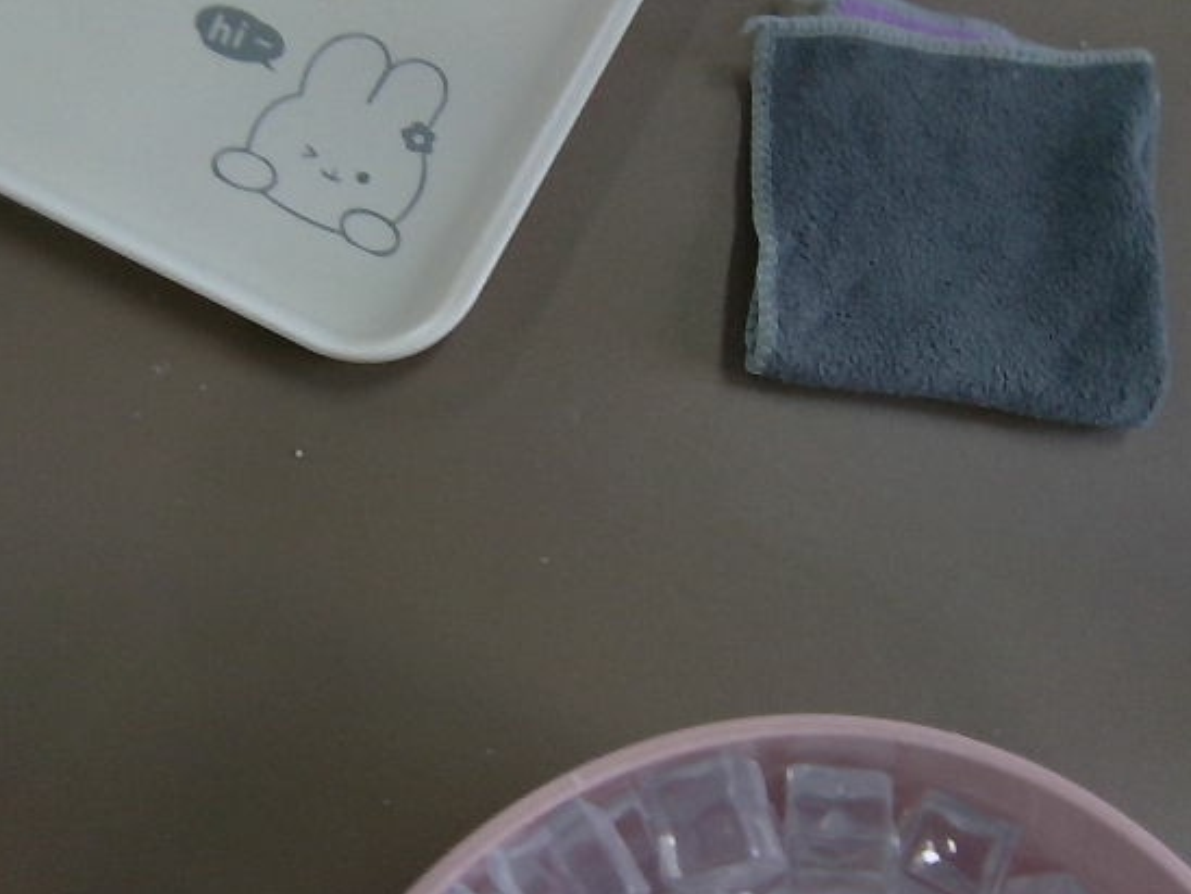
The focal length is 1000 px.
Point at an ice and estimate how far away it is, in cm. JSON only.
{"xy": [840, 823], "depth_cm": 20.6}
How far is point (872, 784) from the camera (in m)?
0.206
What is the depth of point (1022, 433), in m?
0.300
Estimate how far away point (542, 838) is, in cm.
20.2
